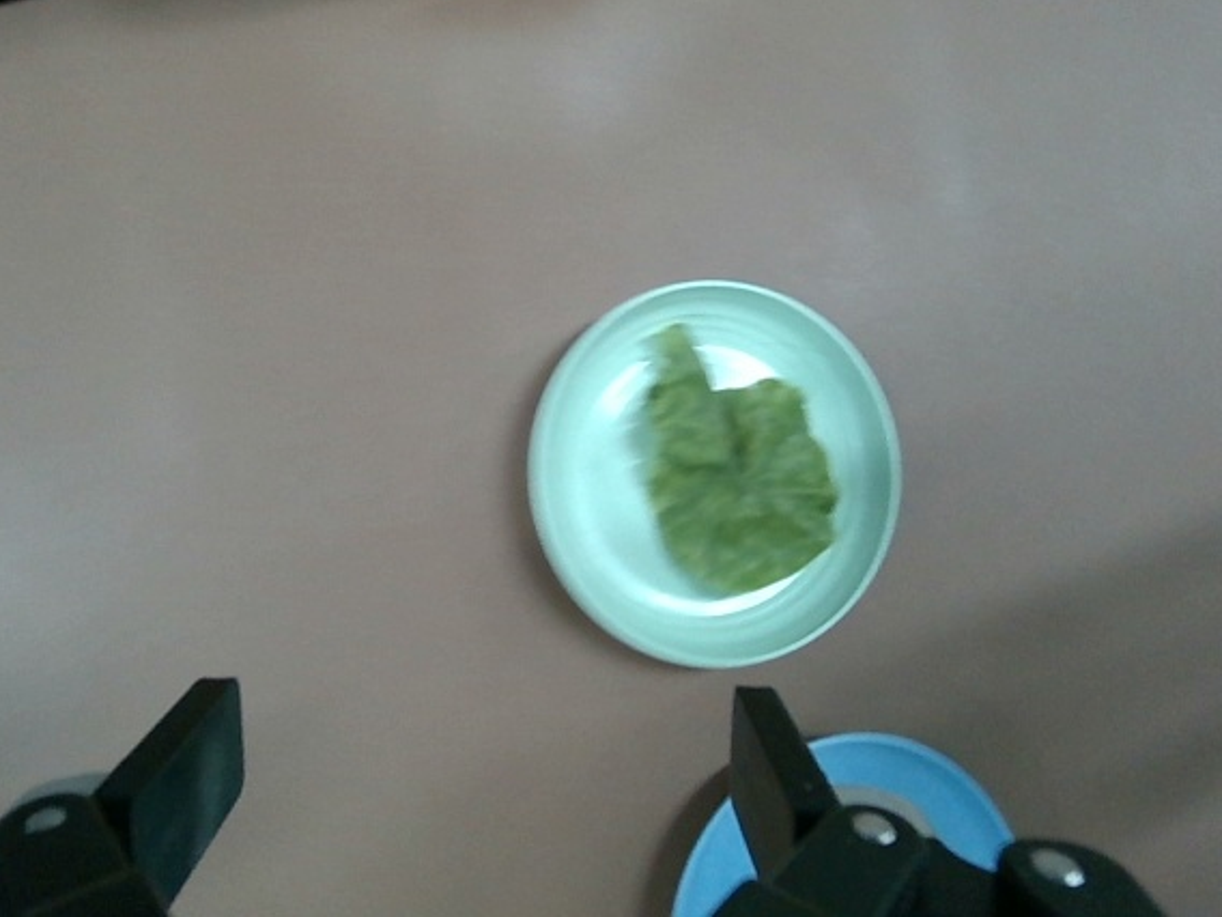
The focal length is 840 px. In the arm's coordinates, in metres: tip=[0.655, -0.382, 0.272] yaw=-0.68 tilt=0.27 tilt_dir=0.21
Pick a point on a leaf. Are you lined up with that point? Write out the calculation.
Leaf: pixel (741, 487)
Where the gripper would land: (432, 591)
Gap right in the picture ≈ 0.163 m
Gap up in the picture ≈ 0.052 m
Picture right, in the arm's axes = (cos(yaw), sin(yaw)) = (cos(-0.68), sin(-0.68)) = (0.778, -0.629)
Picture up, in the arm's axes = (-sin(yaw), cos(yaw)) = (0.629, 0.778)
Move = gap right · picture right + gap up · picture up = 0.163 · (0.778, -0.629) + 0.052 · (0.629, 0.778) = (0.160, -0.062) m
Goal = tip + move = (0.655, -0.382) + (0.160, -0.062) = (0.815, -0.444) m
Length of the move = √(0.160² + (-0.062)²) = 0.172 m
Lined up (within 0.02 m)? 0.172 ≥ 0.02, so no
